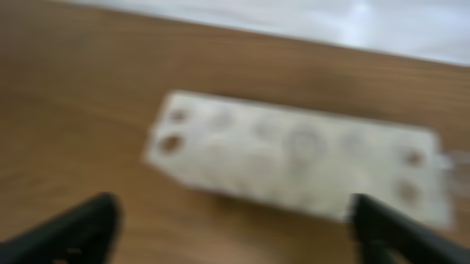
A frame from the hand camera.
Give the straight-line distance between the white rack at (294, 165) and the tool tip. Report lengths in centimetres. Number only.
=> 6.6
